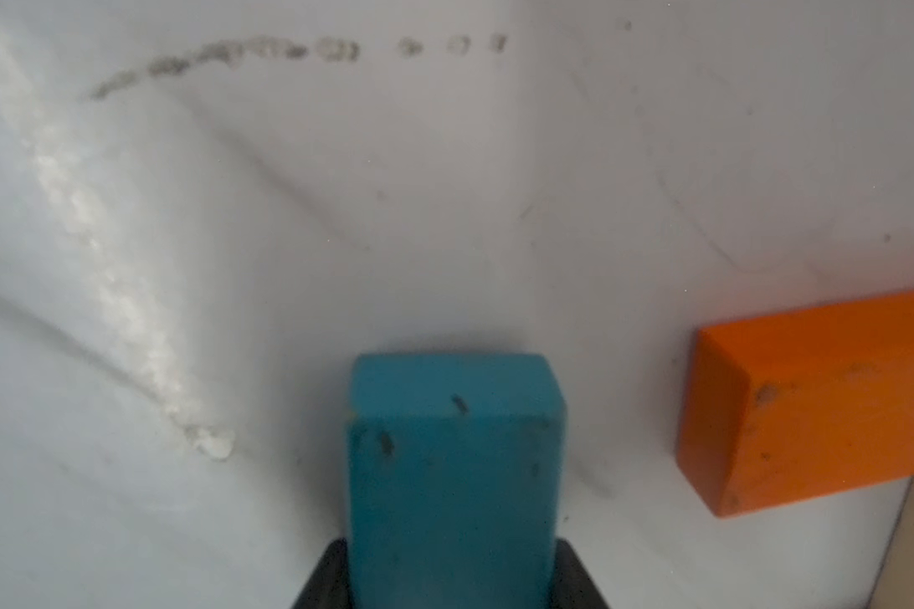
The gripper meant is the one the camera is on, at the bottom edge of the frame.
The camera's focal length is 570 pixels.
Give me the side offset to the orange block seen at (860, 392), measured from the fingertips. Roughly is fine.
right by 64 mm
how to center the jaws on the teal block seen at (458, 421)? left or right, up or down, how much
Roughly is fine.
right by 1 mm; up by 37 mm
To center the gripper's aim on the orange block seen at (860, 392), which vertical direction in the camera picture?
up
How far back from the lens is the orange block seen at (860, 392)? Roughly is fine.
88 mm
